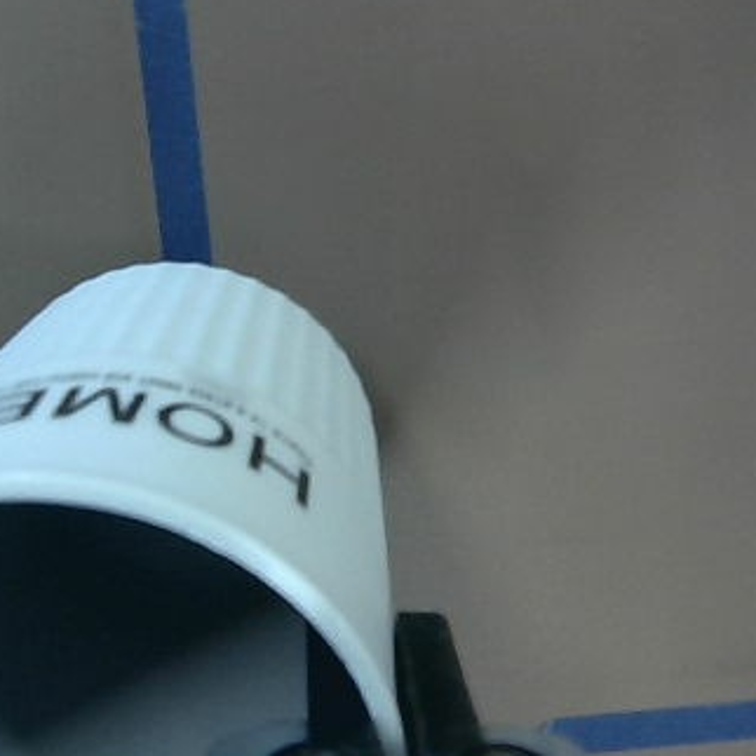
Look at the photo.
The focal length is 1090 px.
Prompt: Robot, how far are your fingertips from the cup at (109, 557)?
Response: 81 millimetres

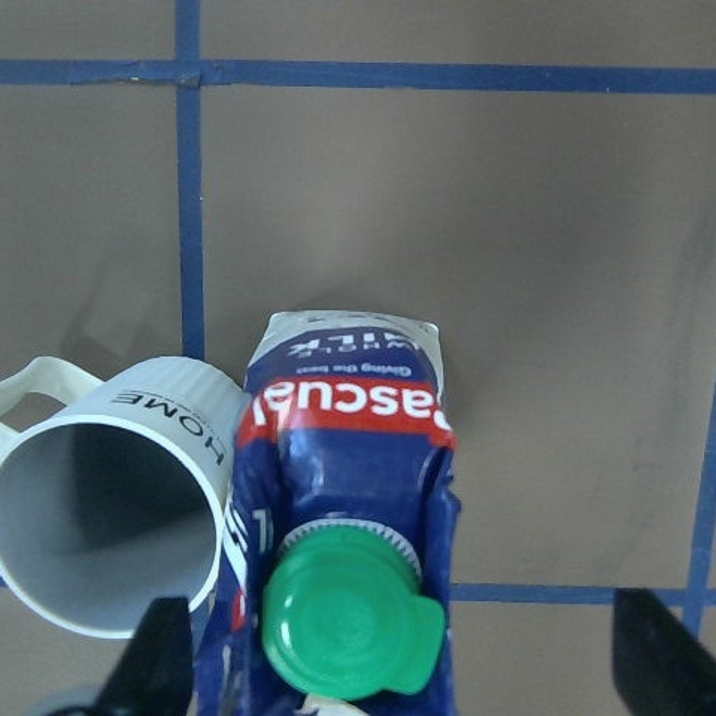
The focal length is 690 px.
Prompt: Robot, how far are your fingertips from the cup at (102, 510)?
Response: 176 millimetres

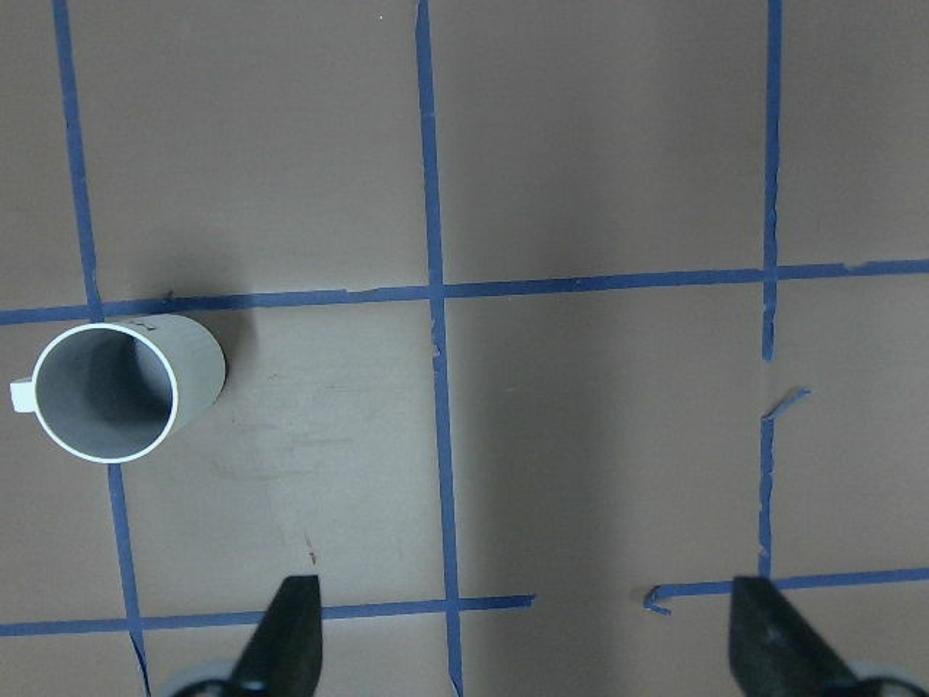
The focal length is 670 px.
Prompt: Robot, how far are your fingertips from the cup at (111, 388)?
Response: 396 millimetres

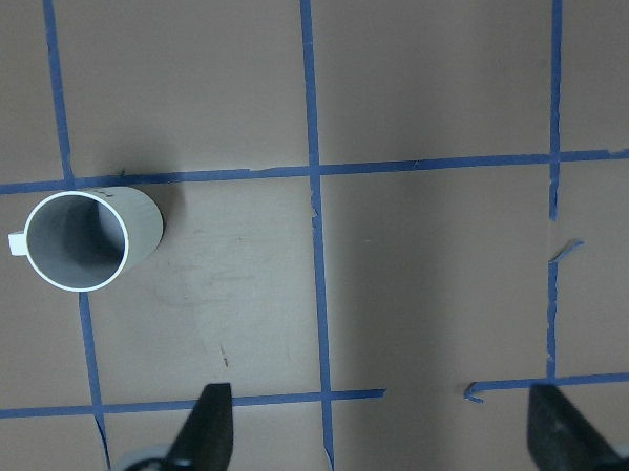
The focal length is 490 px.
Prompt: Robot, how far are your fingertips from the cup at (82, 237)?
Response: 403 millimetres

